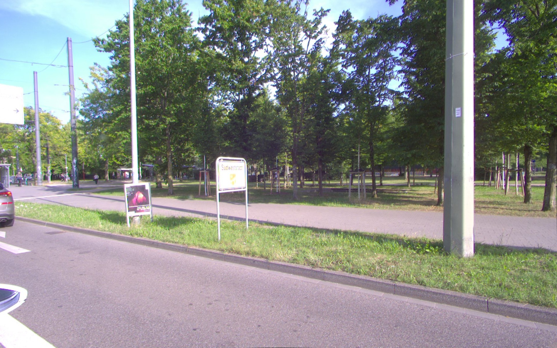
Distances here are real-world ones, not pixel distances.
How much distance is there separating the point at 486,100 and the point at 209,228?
8.20 metres

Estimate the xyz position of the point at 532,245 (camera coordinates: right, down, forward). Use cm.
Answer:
(458, 114, 515)

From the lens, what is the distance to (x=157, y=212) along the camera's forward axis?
999cm

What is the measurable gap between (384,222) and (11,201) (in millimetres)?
11233

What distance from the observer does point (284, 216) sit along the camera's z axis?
8.80 m

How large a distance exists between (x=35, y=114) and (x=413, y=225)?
50.9m

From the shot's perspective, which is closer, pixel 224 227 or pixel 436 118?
pixel 224 227

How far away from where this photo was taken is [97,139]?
22170 millimetres

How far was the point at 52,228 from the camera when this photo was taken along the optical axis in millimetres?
8873

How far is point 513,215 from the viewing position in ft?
26.5

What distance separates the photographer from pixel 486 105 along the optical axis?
7.65 meters

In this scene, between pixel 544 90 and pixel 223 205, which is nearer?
pixel 544 90

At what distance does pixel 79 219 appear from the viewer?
9468 millimetres

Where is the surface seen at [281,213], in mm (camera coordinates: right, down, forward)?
(79, 1066, 9341)

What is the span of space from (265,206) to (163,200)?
243 inches

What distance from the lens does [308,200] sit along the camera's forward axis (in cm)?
1240

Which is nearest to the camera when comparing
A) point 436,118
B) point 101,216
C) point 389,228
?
point 389,228

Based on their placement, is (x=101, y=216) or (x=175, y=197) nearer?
(x=101, y=216)

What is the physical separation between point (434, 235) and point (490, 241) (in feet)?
3.11

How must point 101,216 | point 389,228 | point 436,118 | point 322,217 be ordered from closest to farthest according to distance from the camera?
point 389,228
point 322,217
point 101,216
point 436,118

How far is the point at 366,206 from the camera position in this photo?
10579 mm

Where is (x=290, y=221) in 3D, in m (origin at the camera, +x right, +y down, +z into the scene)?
(0.32, 1.14, 8.05)

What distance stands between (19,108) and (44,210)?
734cm
